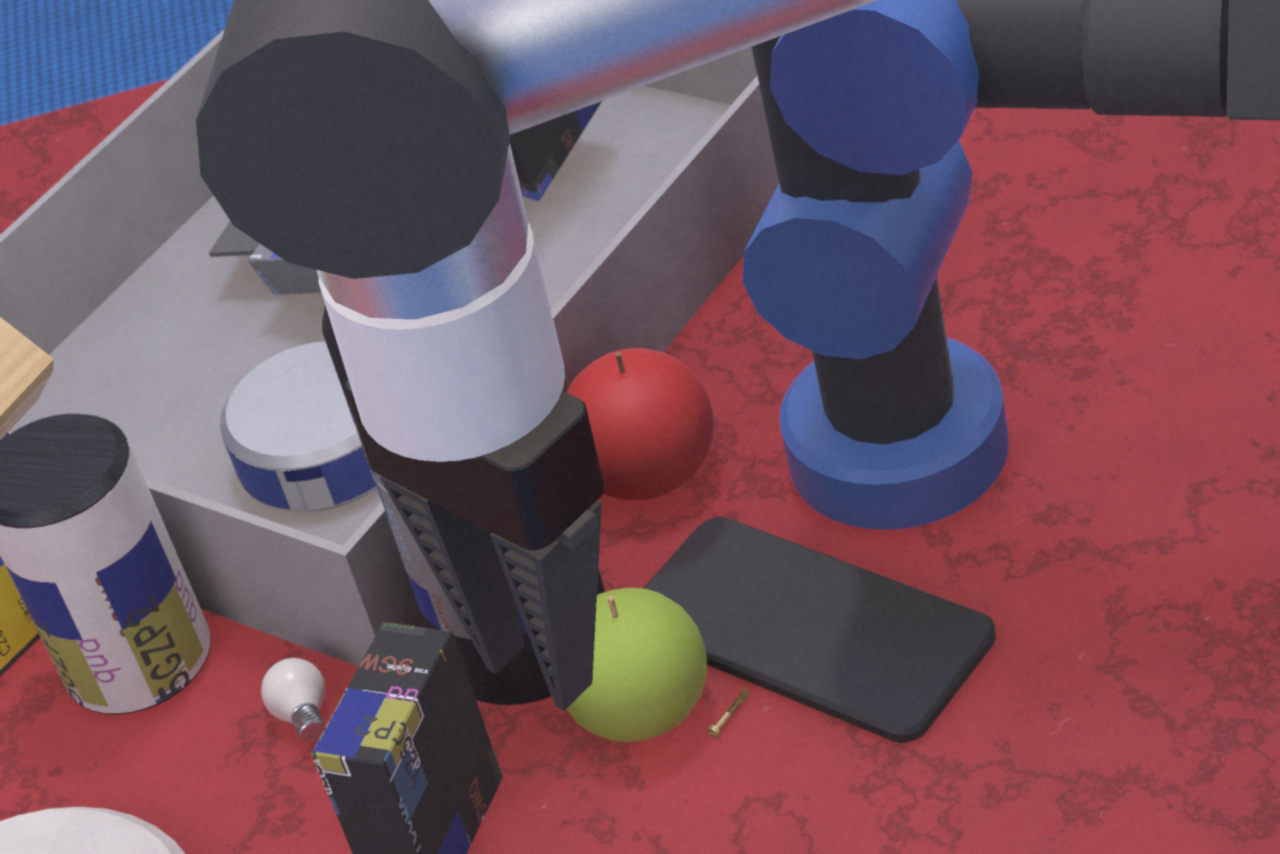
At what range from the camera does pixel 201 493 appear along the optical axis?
49.78 inches

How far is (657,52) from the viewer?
74.2 cm

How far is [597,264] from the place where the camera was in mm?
1216

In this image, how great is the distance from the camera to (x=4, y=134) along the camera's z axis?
1.526 metres

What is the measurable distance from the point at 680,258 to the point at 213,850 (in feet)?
1.167

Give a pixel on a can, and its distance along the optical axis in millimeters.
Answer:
[97,565], 1111 millimeters

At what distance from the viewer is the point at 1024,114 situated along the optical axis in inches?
53.59

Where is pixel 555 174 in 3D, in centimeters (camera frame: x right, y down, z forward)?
(-4.2, -12.5, 136.0)

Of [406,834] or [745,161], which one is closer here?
[406,834]

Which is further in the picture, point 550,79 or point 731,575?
point 731,575

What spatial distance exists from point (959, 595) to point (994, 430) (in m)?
0.075

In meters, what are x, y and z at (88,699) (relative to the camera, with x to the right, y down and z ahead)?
(-0.235, 0.116, 1.166)

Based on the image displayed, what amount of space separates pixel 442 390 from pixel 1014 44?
10.27 inches

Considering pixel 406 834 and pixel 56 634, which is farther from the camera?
pixel 56 634

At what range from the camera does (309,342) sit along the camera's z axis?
1.332 metres

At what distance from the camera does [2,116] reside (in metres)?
3.241

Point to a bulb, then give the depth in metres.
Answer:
[296,696], 1.131 metres

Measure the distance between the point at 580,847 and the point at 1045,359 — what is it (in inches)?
12.71

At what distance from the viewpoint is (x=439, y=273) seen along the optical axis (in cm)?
80.1
